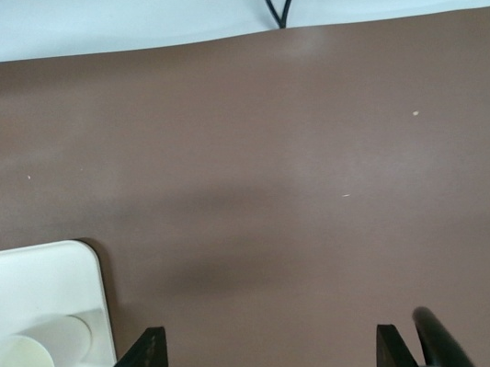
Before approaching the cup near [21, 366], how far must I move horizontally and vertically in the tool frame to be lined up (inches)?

10.5 inches to the left, 5.2 inches down

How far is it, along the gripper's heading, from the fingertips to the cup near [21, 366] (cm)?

18.6 centimeters

